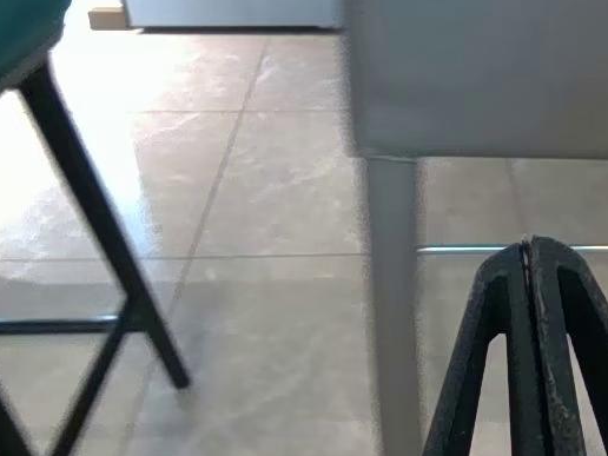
Q: From the viewpoint of this shot, is pixel (x=31, y=301) under 0.64 meters away?
A: no
Q: Pixel (x=385, y=442) is how far from the camera, in metres? Number only.
A: 0.74
Q: Find the depth of pixel (x=77, y=31). In metres, please. Number only.
A: 2.52
